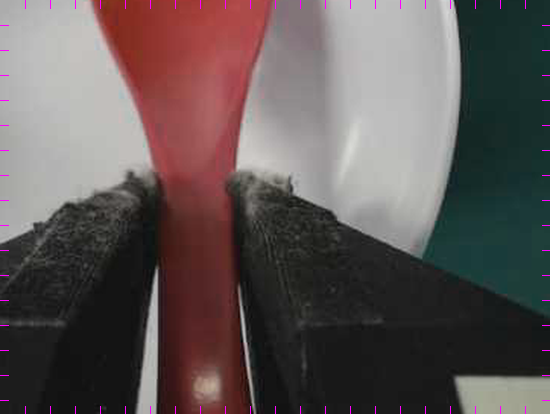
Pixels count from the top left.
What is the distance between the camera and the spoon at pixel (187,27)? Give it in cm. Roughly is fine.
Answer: 17
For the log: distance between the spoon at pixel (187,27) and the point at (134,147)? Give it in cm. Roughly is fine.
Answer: 6
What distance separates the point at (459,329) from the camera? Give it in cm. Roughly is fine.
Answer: 8
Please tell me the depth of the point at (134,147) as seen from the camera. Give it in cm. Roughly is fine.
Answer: 22
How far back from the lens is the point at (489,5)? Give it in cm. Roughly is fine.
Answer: 24
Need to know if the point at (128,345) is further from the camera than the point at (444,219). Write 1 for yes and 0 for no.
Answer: 0
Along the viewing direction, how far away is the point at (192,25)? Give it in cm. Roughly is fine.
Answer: 17
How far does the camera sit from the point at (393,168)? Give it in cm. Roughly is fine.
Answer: 18
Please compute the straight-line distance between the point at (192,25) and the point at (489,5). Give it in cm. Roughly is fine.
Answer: 10
